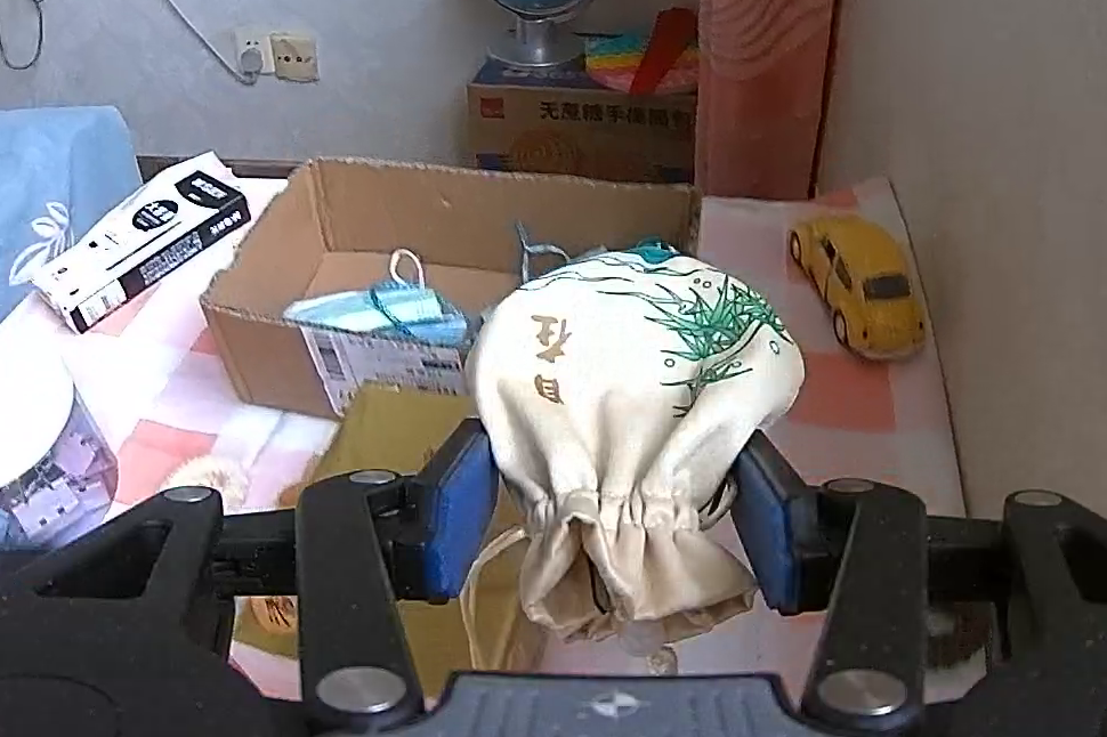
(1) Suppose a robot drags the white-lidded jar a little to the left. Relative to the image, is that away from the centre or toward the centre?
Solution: away from the centre
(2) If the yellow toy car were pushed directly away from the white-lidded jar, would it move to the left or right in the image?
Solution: right
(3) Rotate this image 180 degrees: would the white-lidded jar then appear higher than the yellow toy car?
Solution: yes
